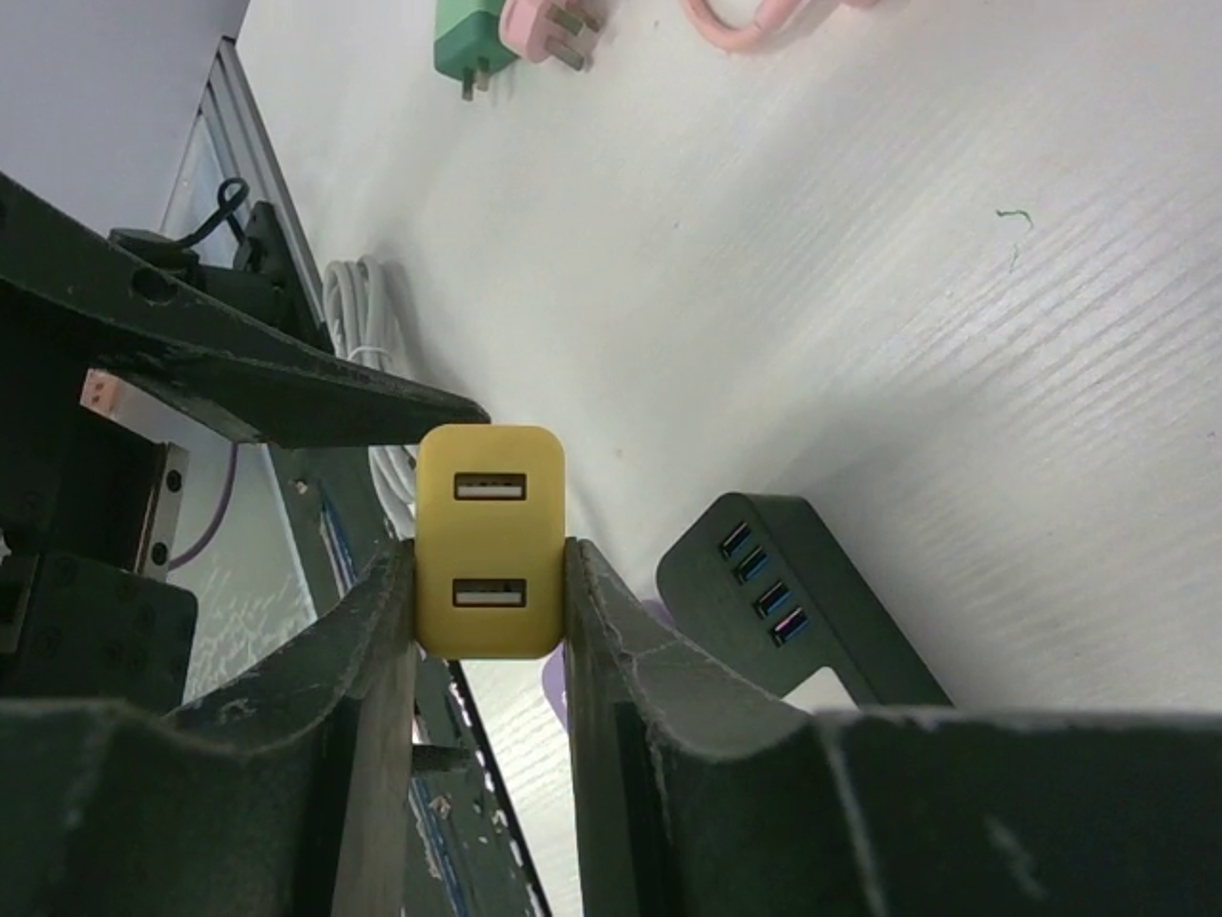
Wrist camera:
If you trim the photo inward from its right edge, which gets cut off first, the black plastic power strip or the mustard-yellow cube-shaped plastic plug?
the black plastic power strip

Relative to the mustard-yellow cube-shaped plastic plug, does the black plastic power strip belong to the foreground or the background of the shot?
the background

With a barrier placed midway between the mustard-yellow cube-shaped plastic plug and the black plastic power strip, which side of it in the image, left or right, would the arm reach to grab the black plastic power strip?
right

